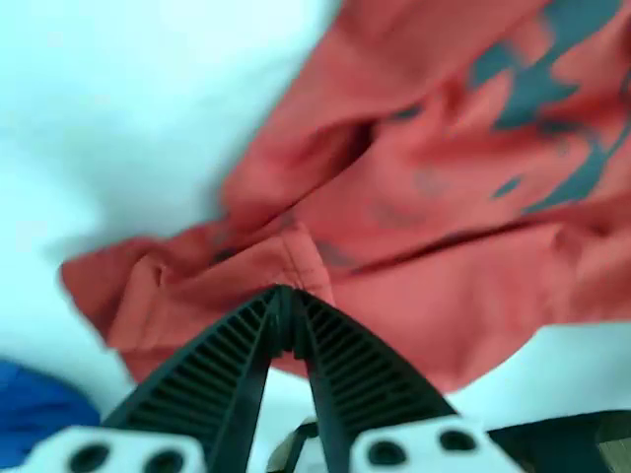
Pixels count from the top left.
<question>Any idea how far the red shirt at (424, 197) is from the blue shirt at (30, 414) in centimeters? Roughly is fine. Say it as you would aloud.</question>
<answer>Twenty-one centimetres</answer>
<question>The red shirt at (424, 197) is how far from the camera in centimeters? Roughly is fine. Say it as you would aloud.</question>
<answer>Fifteen centimetres</answer>
<question>Given pixel (505, 32) and the blue shirt at (30, 414), return the one farther from the camera.</question>
<answer>The blue shirt at (30, 414)</answer>
<question>Of pixel (459, 20) and pixel (73, 130), which lies nearer to the camera?</question>
<answer>Pixel (459, 20)</answer>
<question>Tell me if pixel (446, 118) is beyond 6 centimetres from the camera. Answer yes or no.</question>
<answer>Yes</answer>
<question>How far apart are pixel (505, 32) and pixel (73, 130) in real space, point to point in centimeters? Roughly is fine. Say it as you would aloud.</question>
<answer>Fourteen centimetres</answer>
<question>Estimate depth: pixel (374, 199). Report lengths in centimeters. Roughly is fine. Say it as you would aloud.</question>
<answer>Fifteen centimetres</answer>
<question>How much distance lies between pixel (492, 116) and pixel (595, 22), point to point in centimeters? Roughly is fine. Say it as you would aloud.</question>
<answer>Four centimetres</answer>
